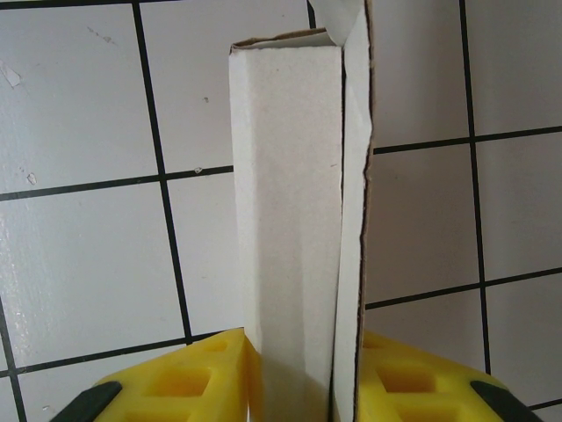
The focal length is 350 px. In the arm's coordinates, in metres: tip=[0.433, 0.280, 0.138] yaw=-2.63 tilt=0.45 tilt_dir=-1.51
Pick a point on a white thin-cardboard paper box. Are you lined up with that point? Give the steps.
White thin-cardboard paper box: pixel (290, 116)
Going straight down, the gripper lands at: (288, 342)
Gap right in the picture ≈ -0.005 m
Gap up in the picture ≈ 0.053 m
Picture right, in the arm's axes = (cos(yaw), sin(yaw)) = (cos(-2.63), sin(-2.63)) = (-0.872, -0.490)
Picture up, in the arm's axes = (-sin(yaw), cos(yaw)) = (0.490, -0.872)
Move = gap right × picture right + gap up × picture up = -0.005 × (-0.872, -0.490) + 0.053 × (0.490, -0.872) = (0.030, -0.044) m
New position = tip + move = (0.433, 0.280) + (0.030, -0.044) = (0.463, 0.236) m
Distance to move = √(0.030² + (-0.044)²) = 0.053 m
Lined up (within 0.02 m)? 0.053 ≥ 0.02, so no
